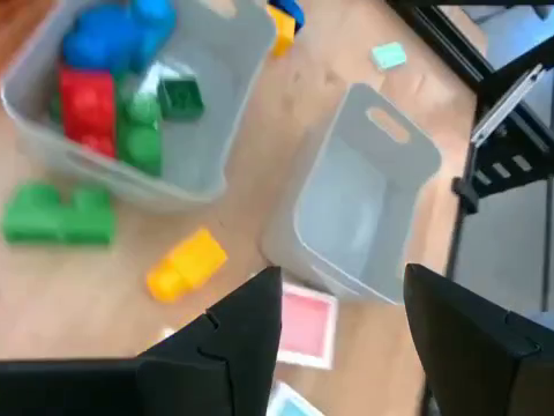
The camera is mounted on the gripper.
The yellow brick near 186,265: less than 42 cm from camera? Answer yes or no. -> yes
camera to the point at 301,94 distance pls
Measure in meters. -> I'd estimate 0.43 m.
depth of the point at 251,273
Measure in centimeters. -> Somewhere near 34 cm.
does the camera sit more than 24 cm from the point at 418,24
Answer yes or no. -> yes
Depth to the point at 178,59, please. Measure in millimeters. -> It's roughly 365 mm from the lens.
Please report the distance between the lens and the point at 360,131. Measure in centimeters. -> Somewhere near 42 cm.
